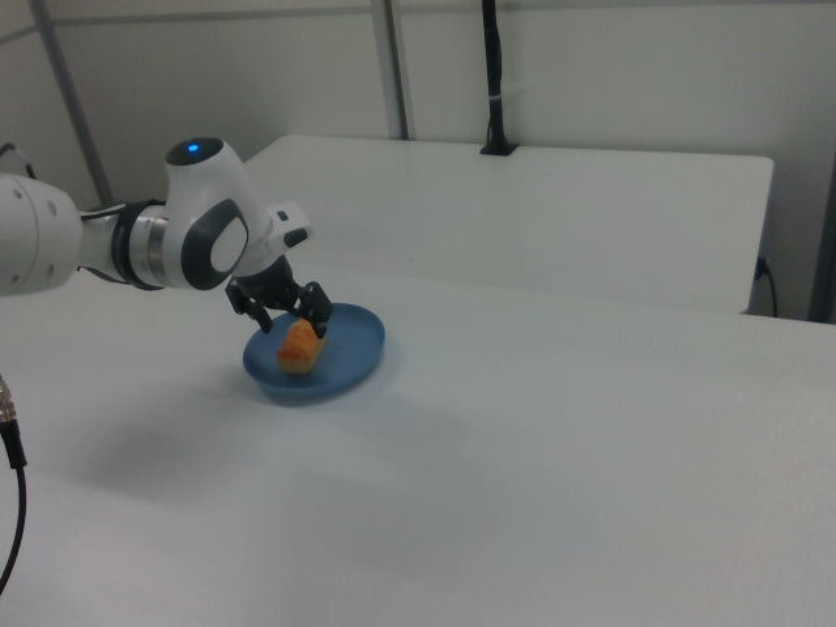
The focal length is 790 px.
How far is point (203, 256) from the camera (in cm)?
89.4
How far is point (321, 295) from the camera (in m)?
1.11
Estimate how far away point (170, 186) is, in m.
0.91
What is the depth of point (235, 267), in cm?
101.9
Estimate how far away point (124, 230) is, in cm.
91.4
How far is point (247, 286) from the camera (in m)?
1.06
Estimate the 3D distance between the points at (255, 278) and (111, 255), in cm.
19.0
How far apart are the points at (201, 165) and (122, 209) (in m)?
0.12
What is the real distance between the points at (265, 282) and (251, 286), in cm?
2.0
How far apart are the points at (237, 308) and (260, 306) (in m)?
0.06
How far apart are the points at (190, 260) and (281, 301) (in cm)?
22.9
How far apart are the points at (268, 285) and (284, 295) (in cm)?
4.4
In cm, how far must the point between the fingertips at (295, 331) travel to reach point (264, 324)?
4.8
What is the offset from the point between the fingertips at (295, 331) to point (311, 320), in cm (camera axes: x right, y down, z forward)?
3.1, -1.6, -5.9
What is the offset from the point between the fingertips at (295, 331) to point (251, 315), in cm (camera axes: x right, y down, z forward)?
-6.2, -2.4, -2.2
